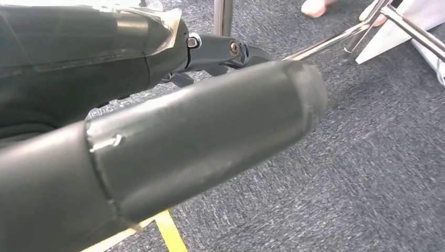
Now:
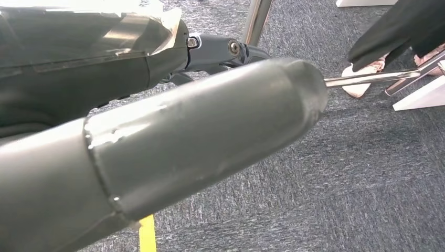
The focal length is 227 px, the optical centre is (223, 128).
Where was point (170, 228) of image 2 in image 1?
[203, 245]
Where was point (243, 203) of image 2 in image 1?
[262, 195]
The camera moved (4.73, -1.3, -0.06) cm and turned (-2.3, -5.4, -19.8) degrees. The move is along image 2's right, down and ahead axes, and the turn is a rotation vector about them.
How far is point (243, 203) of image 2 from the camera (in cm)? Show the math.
Same point in image 1: (262, 195)
Lens distortion: small
Without the rotation = (262, 195) rotated by (2.3, 5.4, 19.8) degrees = (260, 199)
Disparity in x = 260 - 243 = 17 px
Pixels from centre = 260 - 223 = 37 px
Depth = (focal length * move right - pixels from centre * move ahead) / disparity = (227 * 4.73 - 37 * (-0.06)) / 17 = (1073.71 - (-2.22)) / 17 = 1075.93 / 17 = 63.3 cm
